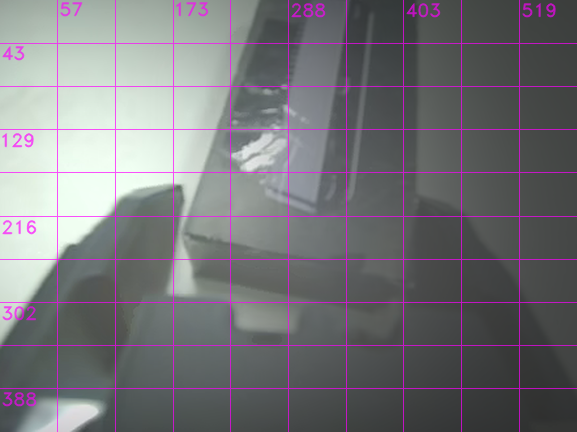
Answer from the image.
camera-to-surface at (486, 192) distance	14.2 centimetres
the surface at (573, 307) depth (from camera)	12.4 centimetres
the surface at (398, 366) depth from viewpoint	5.0 centimetres
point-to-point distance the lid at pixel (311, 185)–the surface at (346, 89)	3.4 centimetres
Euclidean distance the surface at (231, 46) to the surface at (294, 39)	5.7 centimetres
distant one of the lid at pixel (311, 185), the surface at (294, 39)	The surface at (294, 39)
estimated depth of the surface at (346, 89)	11.3 centimetres
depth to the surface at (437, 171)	14.5 centimetres
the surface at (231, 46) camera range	16.7 centimetres
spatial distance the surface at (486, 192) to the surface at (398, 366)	11.3 centimetres
